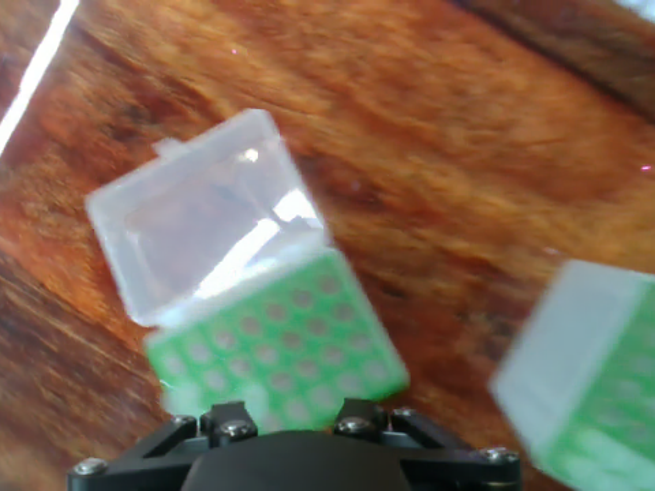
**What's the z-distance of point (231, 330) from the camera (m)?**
0.345 m.

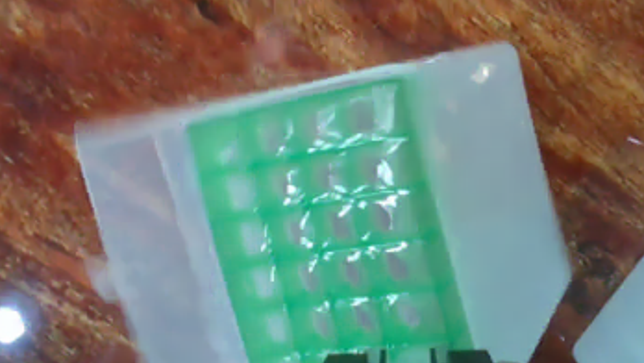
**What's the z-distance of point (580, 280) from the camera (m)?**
0.425 m.

